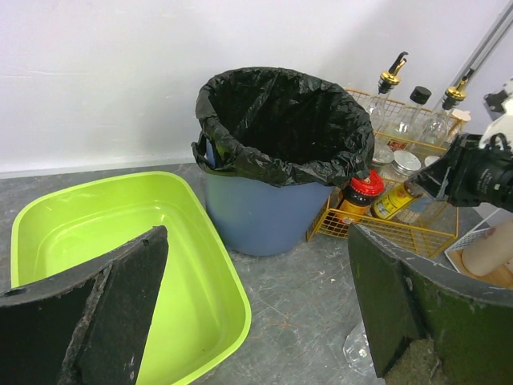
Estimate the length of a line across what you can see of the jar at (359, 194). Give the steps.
True size ≈ 10.8 cm
Edges: (339, 220), (376, 173)
Apparent size = √((376 − 339)² + (220 − 173)²) = 60 px
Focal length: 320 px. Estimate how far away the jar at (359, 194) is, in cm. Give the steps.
Distance = focal length × true size ÷ apparent size = 320 × 10.8 ÷ 60 = 57.6 cm
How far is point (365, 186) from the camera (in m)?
0.53
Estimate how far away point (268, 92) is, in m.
0.55
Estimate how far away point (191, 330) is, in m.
0.49
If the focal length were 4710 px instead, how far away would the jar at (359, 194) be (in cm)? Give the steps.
Distance = focal length × true size ÷ apparent size = 4710 × 10.8 ÷ 60 = 847.8 cm
